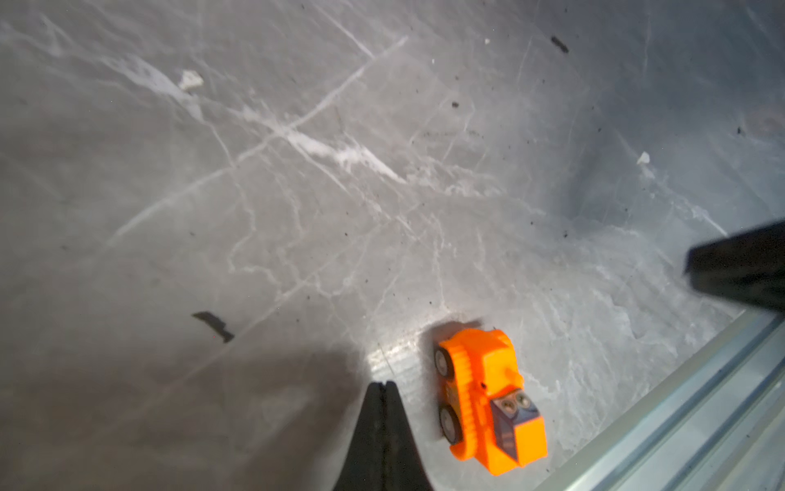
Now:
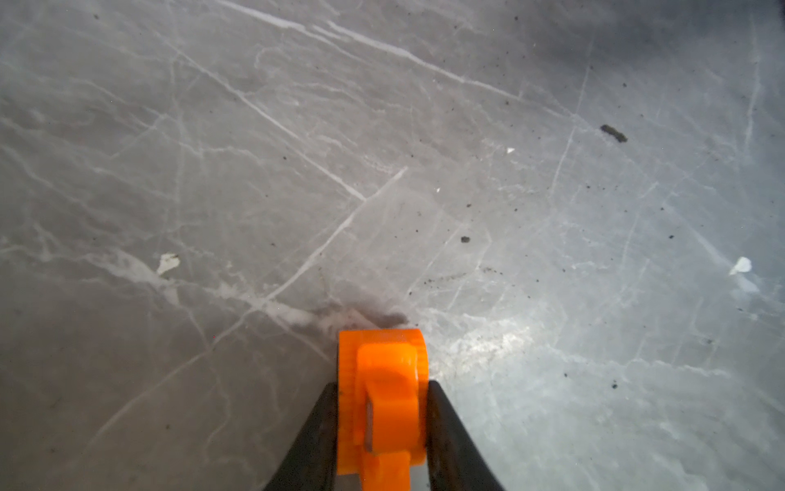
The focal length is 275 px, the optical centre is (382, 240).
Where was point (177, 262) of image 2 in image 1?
[200, 80]
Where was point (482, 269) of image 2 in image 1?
[468, 131]
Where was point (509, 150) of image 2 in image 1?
[486, 40]
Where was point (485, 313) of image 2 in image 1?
[471, 166]
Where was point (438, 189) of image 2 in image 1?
[433, 60]
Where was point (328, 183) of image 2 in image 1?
[341, 36]
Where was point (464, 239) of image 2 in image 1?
[454, 105]
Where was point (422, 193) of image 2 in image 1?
[421, 61]
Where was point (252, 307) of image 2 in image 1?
[274, 133]
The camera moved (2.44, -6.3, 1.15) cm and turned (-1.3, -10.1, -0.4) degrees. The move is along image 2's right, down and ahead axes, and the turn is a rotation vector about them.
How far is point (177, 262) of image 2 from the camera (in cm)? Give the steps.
Match in image 1: (200, 80)
Lens distortion: small, but non-square pixels can throw off triangulation
Estimated depth ≈ 9.5 cm
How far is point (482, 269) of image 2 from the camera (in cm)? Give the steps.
Match in image 1: (468, 131)
Lens distortion: small
With the camera's turn undone = (468, 131) rotated by (1.3, 10.1, 0.4) degrees = (527, 116)
Shift in y = 116 - 269 = -153 px
Pixels from centre = 116 - 240 = -124 px
Depth = (focal length · move down - pixels from centre · move ahead) / shift = (275 · (-6.3) - (-124) · 1.15) / (-153) = (-1732.5 - (-142.6)) / (-153) = -1589.9 / (-153) = 10.4 cm
